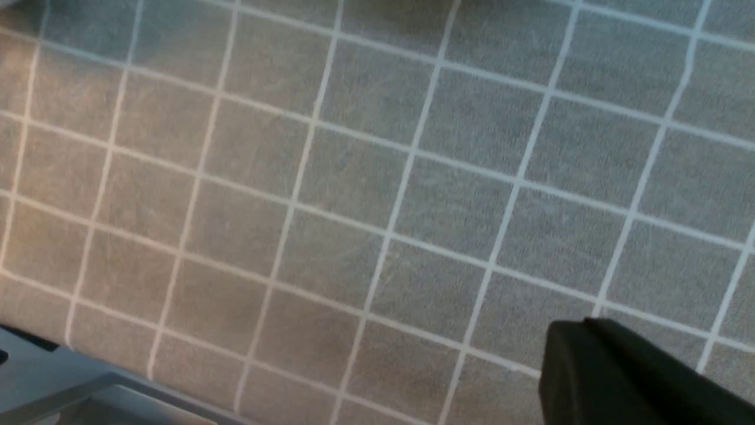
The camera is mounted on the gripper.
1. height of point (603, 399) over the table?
167 millimeters
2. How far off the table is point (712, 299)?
0 millimeters
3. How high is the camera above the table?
241 millimeters
